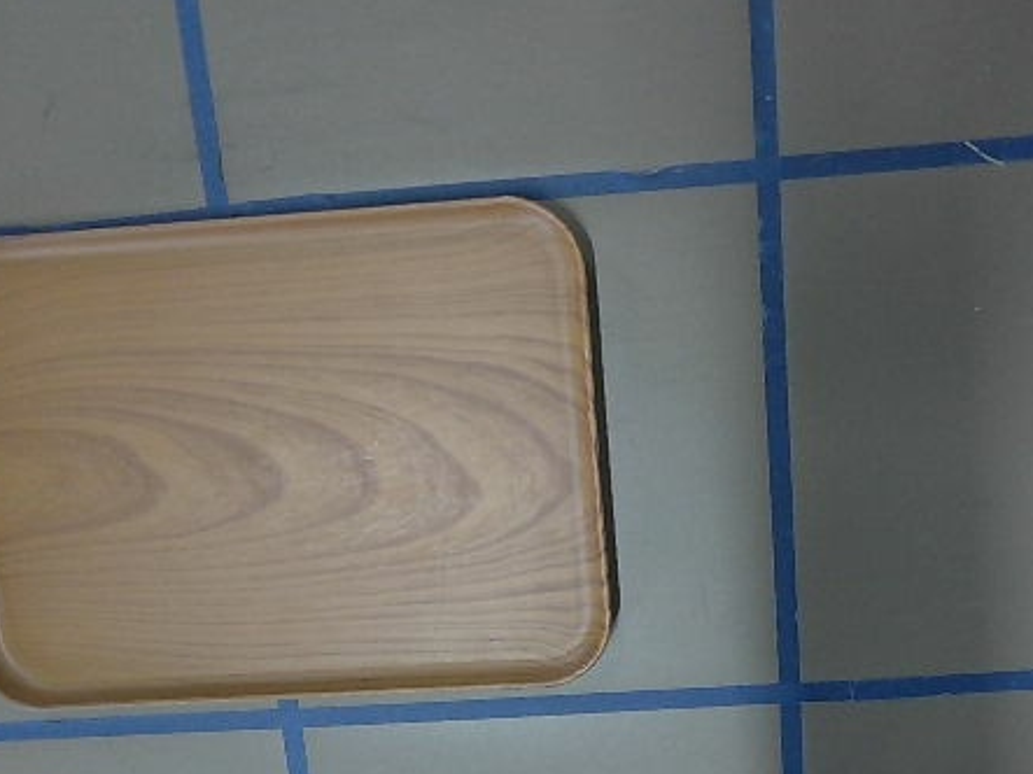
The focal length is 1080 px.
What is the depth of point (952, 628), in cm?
50.6
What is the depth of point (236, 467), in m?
0.507
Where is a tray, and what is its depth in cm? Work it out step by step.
Pixel: (283, 453)
Opposite edges: (242, 219), (278, 693)
Apparent size = sqrt((278 - 242)^2 + (693 - 219)^2) = 475 px
Physical size ≈ 22.6 cm
Depth = focal length * physical size / apparent size = 1080 * 22.6 / 475 = 51.4 cm
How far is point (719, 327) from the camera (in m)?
0.483
